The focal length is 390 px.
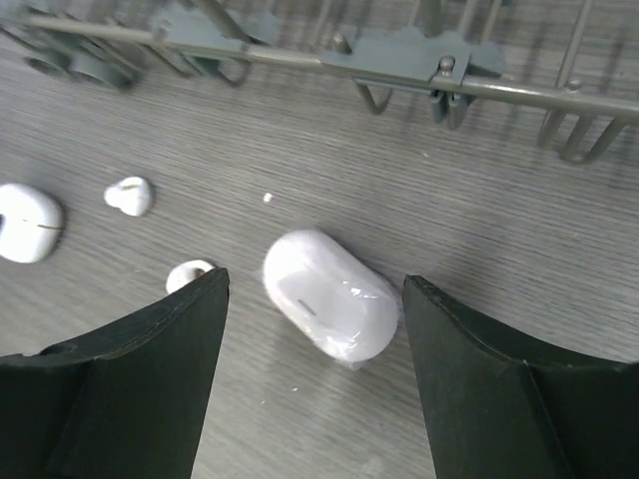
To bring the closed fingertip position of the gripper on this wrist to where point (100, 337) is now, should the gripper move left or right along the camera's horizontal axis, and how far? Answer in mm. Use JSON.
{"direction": "left", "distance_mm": 44}

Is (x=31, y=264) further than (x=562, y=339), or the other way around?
(x=31, y=264)

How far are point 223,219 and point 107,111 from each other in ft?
0.389

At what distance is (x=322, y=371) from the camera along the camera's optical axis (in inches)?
7.19

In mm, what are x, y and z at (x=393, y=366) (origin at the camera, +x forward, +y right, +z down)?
(172, 32, 56)

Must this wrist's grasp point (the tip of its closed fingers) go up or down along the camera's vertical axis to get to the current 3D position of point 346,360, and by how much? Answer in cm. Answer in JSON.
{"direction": "down", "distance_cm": 3.2}

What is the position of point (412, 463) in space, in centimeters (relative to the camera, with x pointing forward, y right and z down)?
(16.5, 3.9, 9.6)

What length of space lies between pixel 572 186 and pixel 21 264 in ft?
1.057

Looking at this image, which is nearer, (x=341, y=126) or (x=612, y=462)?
(x=612, y=462)

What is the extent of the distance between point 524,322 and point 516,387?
0.351ft

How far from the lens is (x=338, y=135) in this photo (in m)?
0.195

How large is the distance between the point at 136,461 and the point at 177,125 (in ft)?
0.636

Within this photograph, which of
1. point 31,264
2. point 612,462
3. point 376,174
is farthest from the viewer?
point 31,264

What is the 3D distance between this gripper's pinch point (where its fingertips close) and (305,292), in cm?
1.6

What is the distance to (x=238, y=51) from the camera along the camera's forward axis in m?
0.121

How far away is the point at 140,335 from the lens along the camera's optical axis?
3.33 inches

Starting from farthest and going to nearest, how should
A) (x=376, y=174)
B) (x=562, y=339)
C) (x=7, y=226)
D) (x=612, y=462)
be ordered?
(x=7, y=226) → (x=376, y=174) → (x=562, y=339) → (x=612, y=462)

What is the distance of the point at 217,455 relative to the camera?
0.195 meters

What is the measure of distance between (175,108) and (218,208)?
0.234 ft

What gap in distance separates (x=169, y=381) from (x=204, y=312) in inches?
1.12

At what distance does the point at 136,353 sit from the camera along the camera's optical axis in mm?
77

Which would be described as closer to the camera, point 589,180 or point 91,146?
point 589,180

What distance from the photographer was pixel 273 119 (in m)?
0.209

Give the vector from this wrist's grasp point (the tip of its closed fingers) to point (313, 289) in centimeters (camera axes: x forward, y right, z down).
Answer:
(1.3, -0.1, 0.3)

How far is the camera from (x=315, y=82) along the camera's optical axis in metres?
0.203

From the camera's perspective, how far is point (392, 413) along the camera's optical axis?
0.558 ft

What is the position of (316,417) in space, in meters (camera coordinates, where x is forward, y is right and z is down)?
(0.181, -0.002, 0.083)
